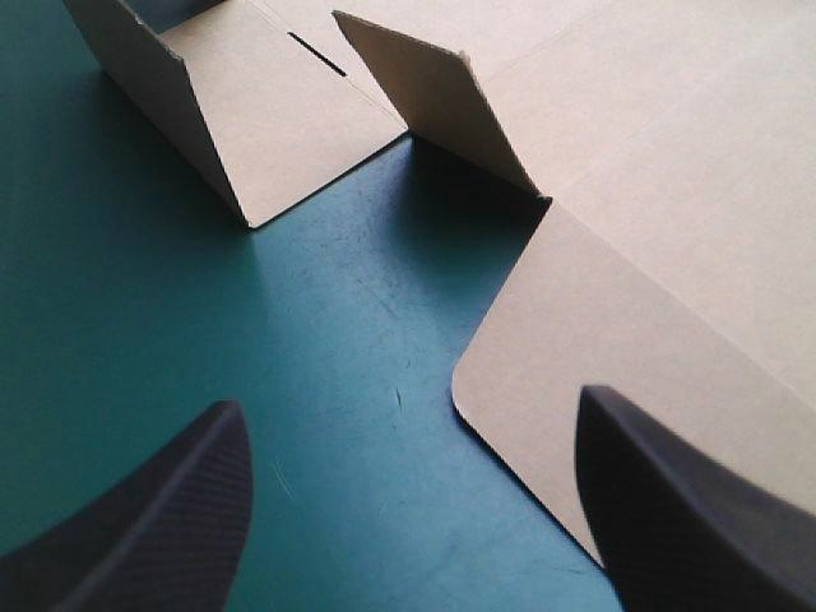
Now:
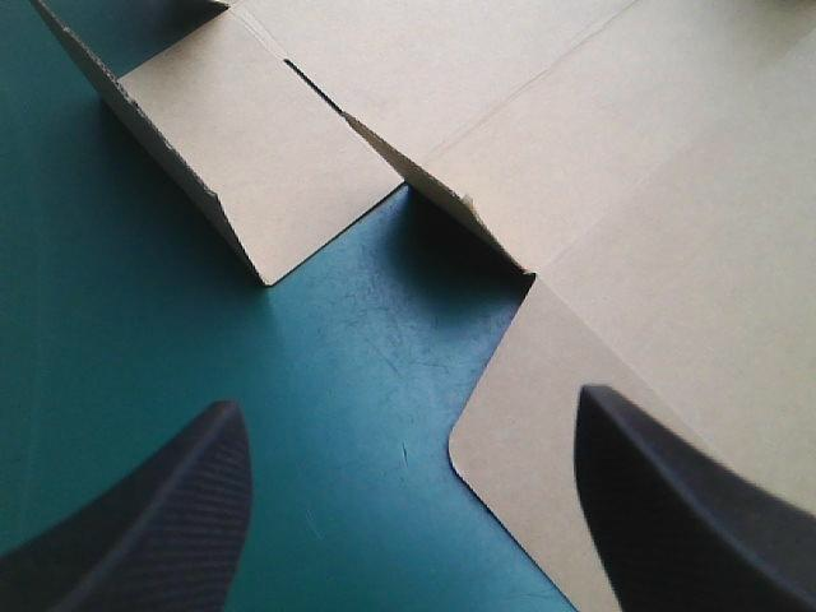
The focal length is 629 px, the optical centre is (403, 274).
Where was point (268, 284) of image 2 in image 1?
[253, 228]
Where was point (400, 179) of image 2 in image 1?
[404, 126]
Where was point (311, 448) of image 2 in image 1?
[287, 392]
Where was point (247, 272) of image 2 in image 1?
[231, 216]
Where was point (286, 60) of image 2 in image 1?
[290, 33]
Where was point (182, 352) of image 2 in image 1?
[151, 294]
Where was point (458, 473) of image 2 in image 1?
[463, 418]
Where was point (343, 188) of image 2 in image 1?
[341, 138]
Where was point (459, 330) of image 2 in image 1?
[466, 269]
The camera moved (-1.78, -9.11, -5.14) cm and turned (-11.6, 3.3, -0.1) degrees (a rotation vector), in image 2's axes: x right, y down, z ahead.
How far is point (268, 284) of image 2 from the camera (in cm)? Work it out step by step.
Match in image 1: (253, 228)
Lens distortion: small
Without the rotation = (253, 228) rotated by (11.6, -3.3, 0.1) degrees = (208, 94)
Parallax in y = 94 - 284 = -190 px
Pixels from centre = 94 - 274 = -180 px
Depth = (focal length * move down - pixels from centre * move ahead) / parallax = (629 * (-9.11) - (-180) * (-5.14)) / (-190) = (-5730.19 - 925.2) / (-190) = -6655.39 / (-190) = 35.0 cm
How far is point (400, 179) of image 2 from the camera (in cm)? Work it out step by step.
Match in image 1: (404, 126)
Lens distortion: small
Without the rotation = (404, 126) rotated by (11.6, -3.3, 0.1) degrees = (367, -18)
Parallax in y = -18 - 179 = -197 px
Pixels from centre = -18 - 274 = -292 px
Depth = (focal length * move down - pixels from centre * move ahead) / parallax = (629 * (-9.11) - (-292) * (-5.14)) / (-197) = (-5730.19 - 1500.88) / (-197) = -7231.07 / (-197) = 36.7 cm
